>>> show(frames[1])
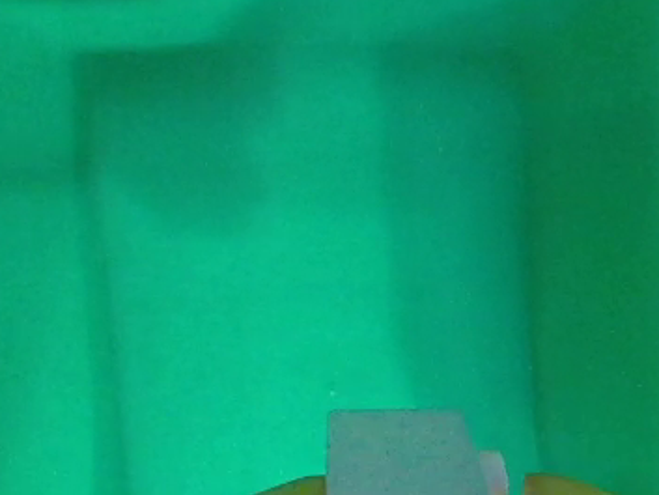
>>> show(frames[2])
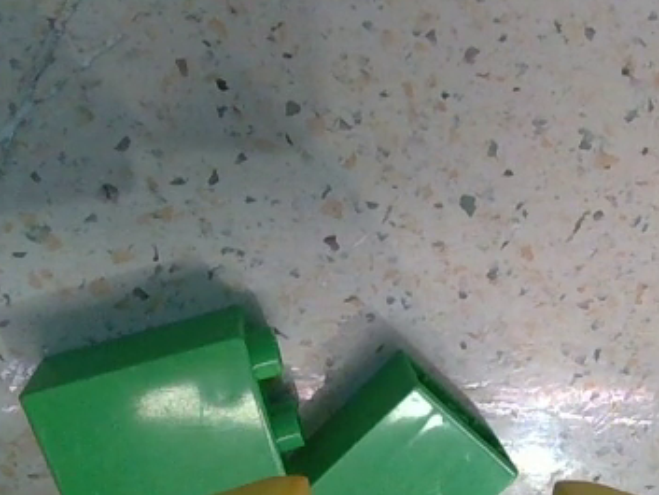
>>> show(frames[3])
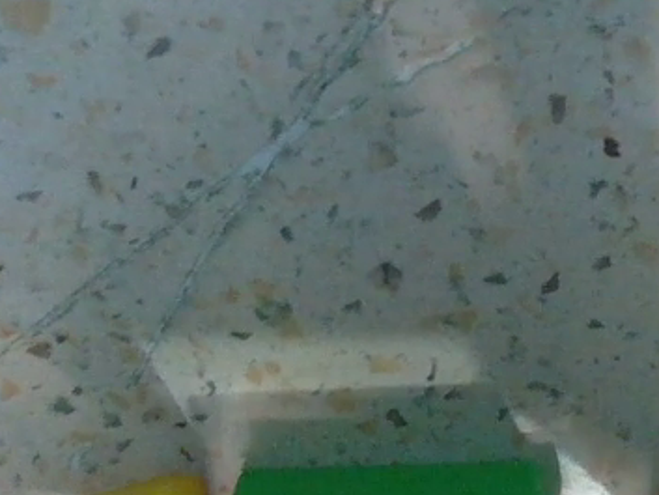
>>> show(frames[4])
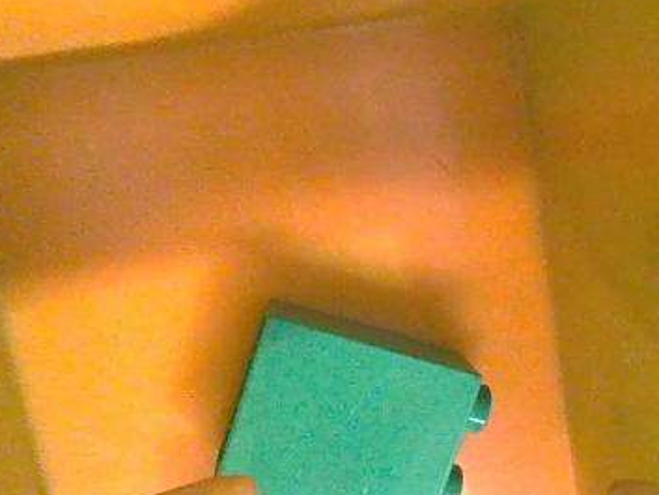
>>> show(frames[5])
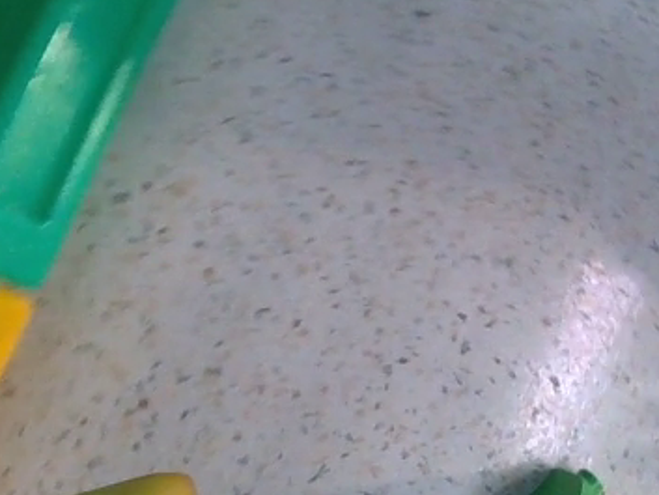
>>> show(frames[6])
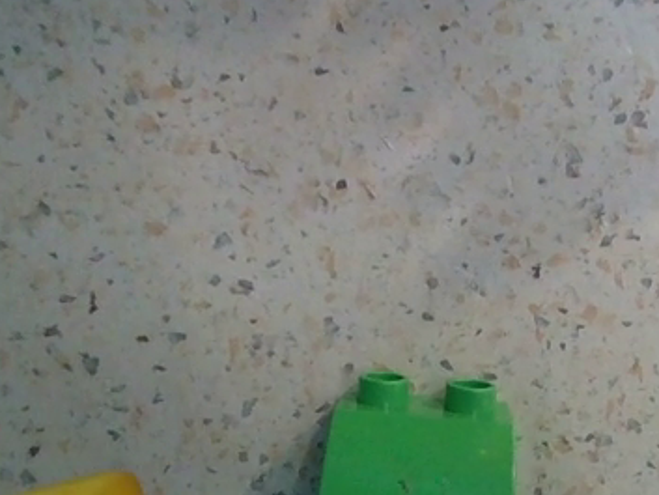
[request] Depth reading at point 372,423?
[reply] 12 cm
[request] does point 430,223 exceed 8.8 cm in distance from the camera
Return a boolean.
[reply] true
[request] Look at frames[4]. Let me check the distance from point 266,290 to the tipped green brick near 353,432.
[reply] 3 cm
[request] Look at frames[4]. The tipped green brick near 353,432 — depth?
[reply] 12 cm
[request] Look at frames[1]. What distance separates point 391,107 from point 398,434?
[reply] 9 cm
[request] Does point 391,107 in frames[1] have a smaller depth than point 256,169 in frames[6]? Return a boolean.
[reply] false
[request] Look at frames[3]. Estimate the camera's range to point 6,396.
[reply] 10 cm
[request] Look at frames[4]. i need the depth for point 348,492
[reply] 12 cm
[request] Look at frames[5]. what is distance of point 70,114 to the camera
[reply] 18 cm
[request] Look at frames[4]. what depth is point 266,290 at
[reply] 13 cm
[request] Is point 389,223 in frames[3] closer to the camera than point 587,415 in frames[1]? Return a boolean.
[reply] true
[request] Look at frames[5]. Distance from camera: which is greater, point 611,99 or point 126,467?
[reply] point 611,99
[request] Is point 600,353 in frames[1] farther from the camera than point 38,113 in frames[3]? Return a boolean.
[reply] true
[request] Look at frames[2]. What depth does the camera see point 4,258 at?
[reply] 14 cm
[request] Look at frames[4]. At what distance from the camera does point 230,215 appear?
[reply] 13 cm
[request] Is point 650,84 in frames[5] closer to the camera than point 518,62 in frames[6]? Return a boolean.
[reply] false
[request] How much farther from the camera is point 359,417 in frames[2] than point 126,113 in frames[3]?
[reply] 6 cm
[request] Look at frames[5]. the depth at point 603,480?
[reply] 24 cm
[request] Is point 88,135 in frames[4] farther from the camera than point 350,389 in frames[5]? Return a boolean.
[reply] false
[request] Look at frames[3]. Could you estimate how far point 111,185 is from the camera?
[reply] 8 cm
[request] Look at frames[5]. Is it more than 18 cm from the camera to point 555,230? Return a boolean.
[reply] true
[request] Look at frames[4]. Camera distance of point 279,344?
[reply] 12 cm
